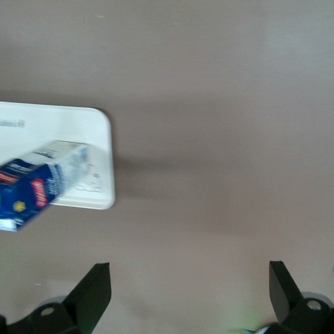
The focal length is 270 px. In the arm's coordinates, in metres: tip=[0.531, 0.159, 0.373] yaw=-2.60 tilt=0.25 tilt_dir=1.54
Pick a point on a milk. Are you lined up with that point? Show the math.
Milk: pixel (24, 189)
Going straight down, the gripper lands at: (227, 136)
Error right in the picture ≈ -0.289 m
Error up in the picture ≈ -0.046 m
Picture right, in the arm's axes = (cos(yaw), sin(yaw)) = (cos(-2.60), sin(-2.60)) = (-0.857, -0.516)
Picture up, in the arm's axes = (-sin(yaw), cos(yaw)) = (0.516, -0.857)
Move = error right × picture right + error up × picture up = -0.289 × (-0.857, -0.516) + (-0.046) × (0.516, -0.857) = (0.224, 0.189) m
Goal = tip + move = (0.531, 0.159) + (0.224, 0.189) = (0.755, 0.348) m
Distance to move = √(0.224² + 0.189²) = 0.293 m
Lined up (within 0.02 m)? 0.293 ≥ 0.02, so no
